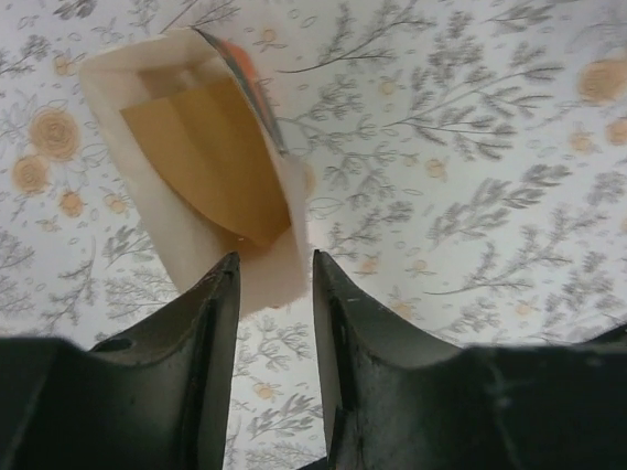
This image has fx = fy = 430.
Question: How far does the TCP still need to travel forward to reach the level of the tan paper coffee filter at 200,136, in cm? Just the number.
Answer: 11.3

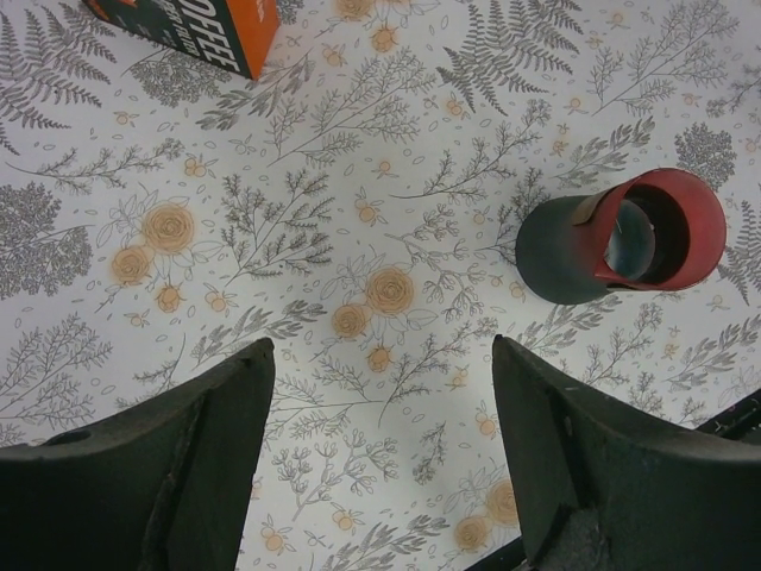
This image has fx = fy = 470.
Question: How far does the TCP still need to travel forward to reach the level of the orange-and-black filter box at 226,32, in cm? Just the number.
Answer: 25.2

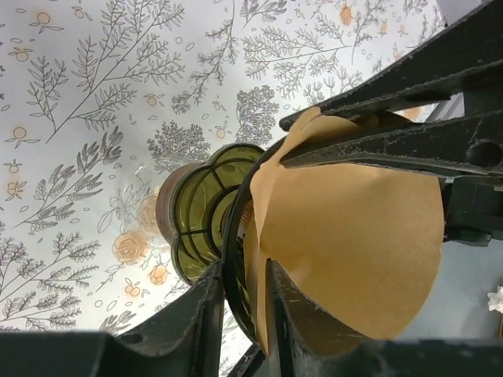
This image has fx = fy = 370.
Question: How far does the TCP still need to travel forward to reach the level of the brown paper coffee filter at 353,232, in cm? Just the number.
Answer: 3.5

